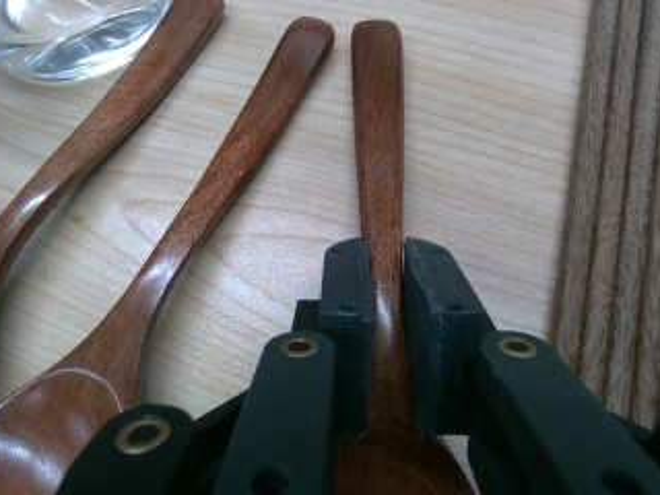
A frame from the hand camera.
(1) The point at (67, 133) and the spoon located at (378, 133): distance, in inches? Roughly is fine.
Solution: The distance is about 4 inches.
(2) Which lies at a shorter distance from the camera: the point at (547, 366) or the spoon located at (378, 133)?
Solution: I'd say the point at (547, 366).
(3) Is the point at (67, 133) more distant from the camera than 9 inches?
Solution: no
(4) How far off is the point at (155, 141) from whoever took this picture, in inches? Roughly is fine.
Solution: Roughly 5 inches from the viewpoint.
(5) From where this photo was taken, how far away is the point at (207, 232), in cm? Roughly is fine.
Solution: Approximately 12 centimetres.
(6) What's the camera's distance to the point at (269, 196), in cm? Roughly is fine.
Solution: Around 13 centimetres.
